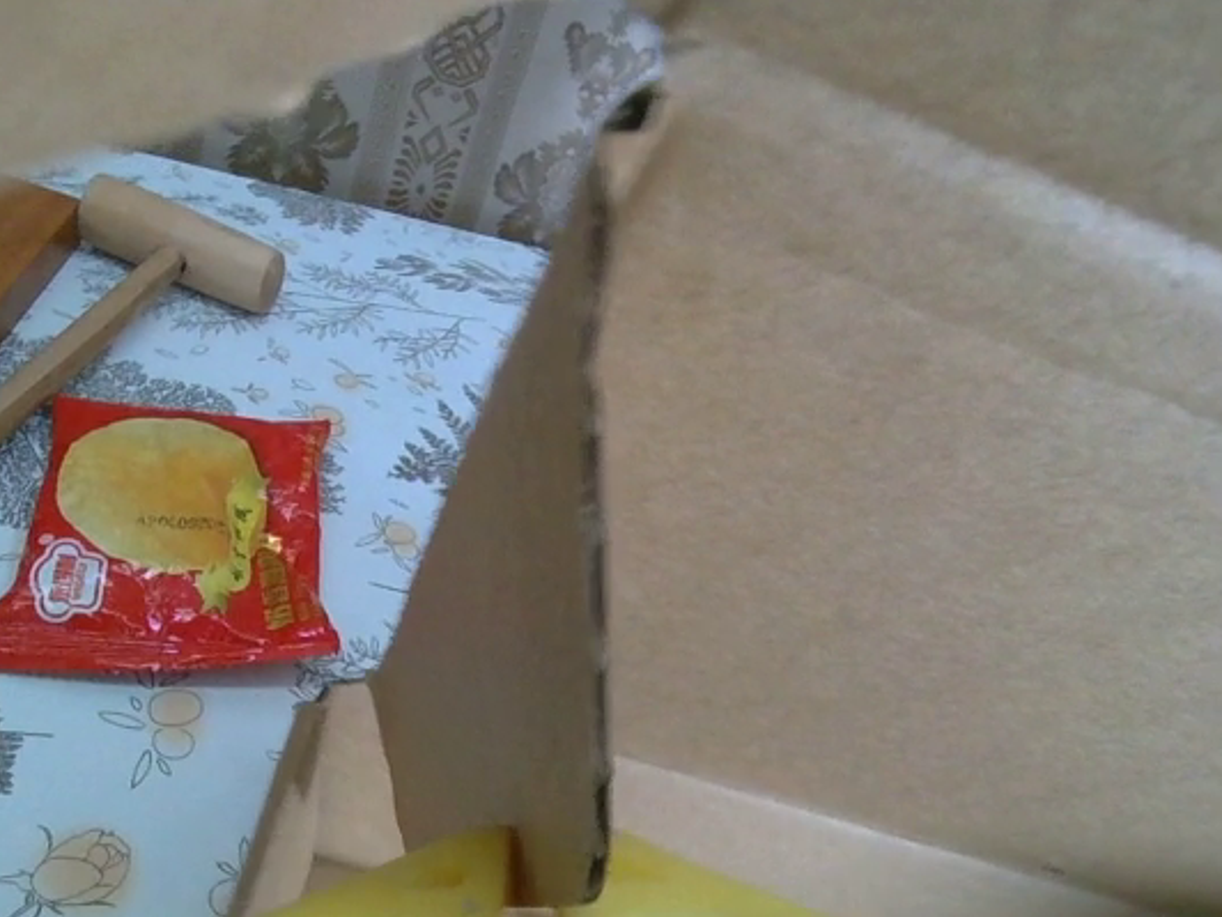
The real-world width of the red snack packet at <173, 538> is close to 7.8 centimeters.
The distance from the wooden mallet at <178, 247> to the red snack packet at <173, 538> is 14.6 centimeters.
